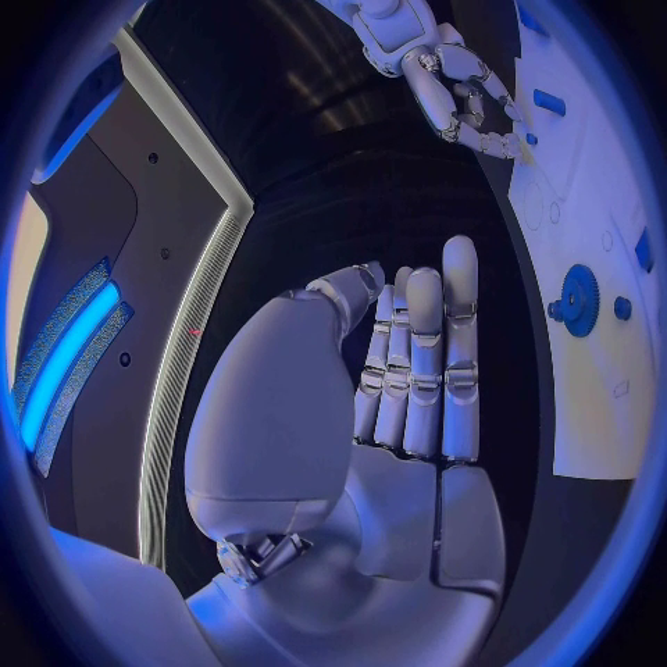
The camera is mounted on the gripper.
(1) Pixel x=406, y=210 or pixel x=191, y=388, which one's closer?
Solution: pixel x=406, y=210
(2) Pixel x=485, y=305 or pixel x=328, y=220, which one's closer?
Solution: pixel x=485, y=305
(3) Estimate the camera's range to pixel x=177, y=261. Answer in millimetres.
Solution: 1047 millimetres
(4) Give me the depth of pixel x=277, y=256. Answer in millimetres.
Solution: 1111 millimetres
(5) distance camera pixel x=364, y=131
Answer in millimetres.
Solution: 1024 millimetres
